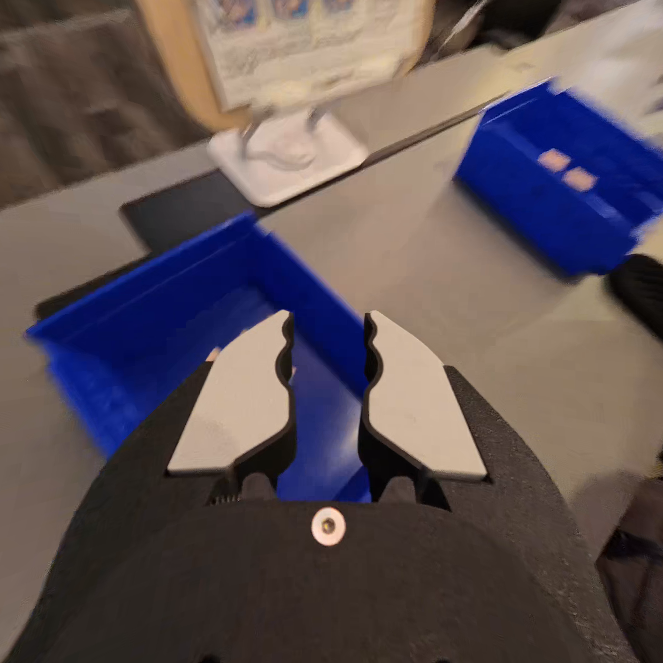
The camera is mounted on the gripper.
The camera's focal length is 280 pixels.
**How much distance separates the camera from point (477, 207)? Roughly is fine. Say it as you would aloud.**
forty-eight centimetres

**in the picture how much farther away point (638, 165) is than point (491, 445)
Roughly is fine. Say it as you would aloud.**
thirty-nine centimetres

**From the camera, how far is point (191, 250)? Roughly is fine. Say it as you would aloud.**
twenty-seven centimetres

**what depth is point (59, 70) at
Roughly is fine. Say it as you would aloud.**
one hundred fifty-one centimetres

**At what distance from the camera does point (0, 93) appear? Roughly is fine. Say it as you would aloud.**
one hundred thirty-nine centimetres

**Point (638, 165) to point (477, 207), how far? Roughly is fine. Say it as you would aloud.**
twenty-six centimetres

**How much distance separates the camera from point (166, 386)? Roughly is fine. Say it as you would aloud.**
thirty centimetres

